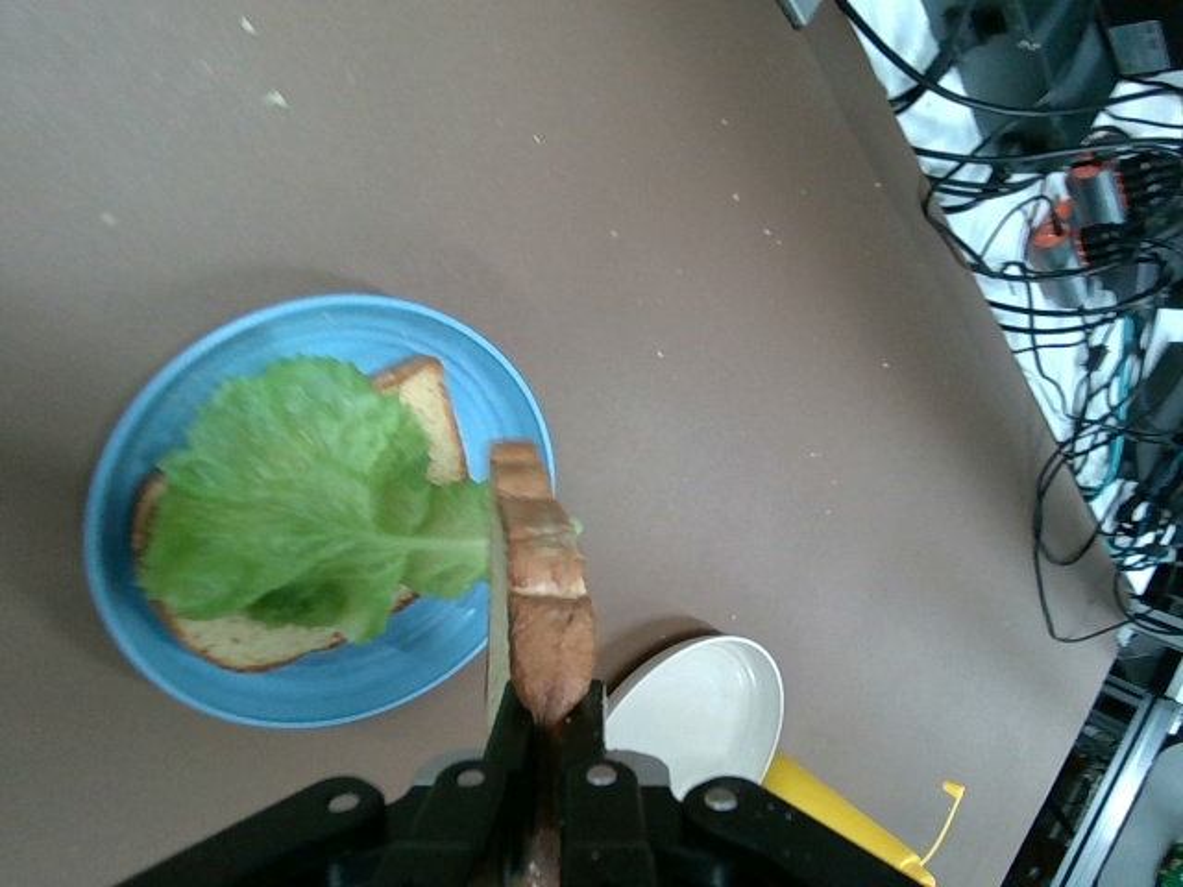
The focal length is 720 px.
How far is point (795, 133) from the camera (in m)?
0.441
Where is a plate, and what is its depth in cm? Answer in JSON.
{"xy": [352, 682], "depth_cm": 34.7}
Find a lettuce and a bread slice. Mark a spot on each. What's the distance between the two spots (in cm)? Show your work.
Lettuce: pixel (302, 509), depth ~ 27.8 cm
Bread slice: pixel (235, 642), depth ~ 30.0 cm
Offset in the image plane ~ 6.9 cm
Depth offset = 30.0 - 27.8 = 2.2 cm
Total distance = sqrt(offset in the image plane**2 + depth offset**2) = sqrt(6.9**2 + 2.2**2) = 7.2 cm
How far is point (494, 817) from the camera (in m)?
0.108
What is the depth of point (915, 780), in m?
0.822
